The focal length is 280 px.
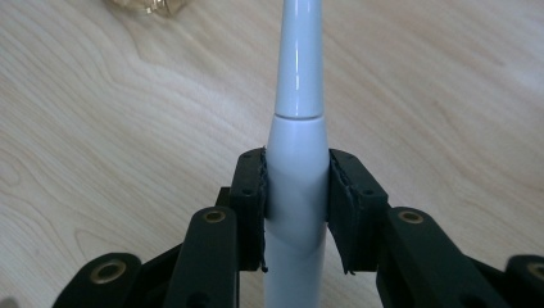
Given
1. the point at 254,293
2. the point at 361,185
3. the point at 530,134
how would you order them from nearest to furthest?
the point at 361,185 → the point at 254,293 → the point at 530,134

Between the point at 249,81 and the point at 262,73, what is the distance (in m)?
0.011

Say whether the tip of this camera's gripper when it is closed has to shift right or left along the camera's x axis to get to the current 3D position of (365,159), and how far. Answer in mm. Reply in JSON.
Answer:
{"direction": "right", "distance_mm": 56}

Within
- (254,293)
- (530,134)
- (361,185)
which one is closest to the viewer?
(361,185)

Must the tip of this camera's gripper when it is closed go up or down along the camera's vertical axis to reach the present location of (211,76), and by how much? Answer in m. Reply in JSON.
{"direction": "up", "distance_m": 0.063}

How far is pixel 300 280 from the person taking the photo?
10.4cm

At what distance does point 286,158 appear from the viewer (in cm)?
8.6

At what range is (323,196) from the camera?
93 millimetres

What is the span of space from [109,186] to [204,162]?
66 millimetres

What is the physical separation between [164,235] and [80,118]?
0.104m

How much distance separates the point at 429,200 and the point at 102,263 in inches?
7.56

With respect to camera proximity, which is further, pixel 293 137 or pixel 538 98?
pixel 538 98

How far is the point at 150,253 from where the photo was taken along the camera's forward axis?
0.180 metres

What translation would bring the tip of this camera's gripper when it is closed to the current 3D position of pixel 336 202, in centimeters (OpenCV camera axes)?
(1.2, 0.9, -2.5)

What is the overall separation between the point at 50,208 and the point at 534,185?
328 millimetres

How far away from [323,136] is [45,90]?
21.7cm

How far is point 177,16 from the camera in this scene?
0.212 m

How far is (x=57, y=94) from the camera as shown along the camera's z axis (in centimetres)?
20.0

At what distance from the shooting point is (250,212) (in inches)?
2.95

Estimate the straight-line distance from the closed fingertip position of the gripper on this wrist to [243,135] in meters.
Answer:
0.090

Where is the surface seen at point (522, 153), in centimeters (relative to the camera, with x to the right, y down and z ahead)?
(17.6, 0.0, 19.3)

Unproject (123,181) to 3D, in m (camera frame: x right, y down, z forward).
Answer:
(-0.100, 0.019, 0.189)

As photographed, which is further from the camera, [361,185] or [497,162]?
[497,162]

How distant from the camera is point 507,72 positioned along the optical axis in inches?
8.06

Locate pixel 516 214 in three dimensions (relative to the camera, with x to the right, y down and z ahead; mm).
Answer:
(164, 41, 186)

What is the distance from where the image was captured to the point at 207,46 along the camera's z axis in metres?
0.207
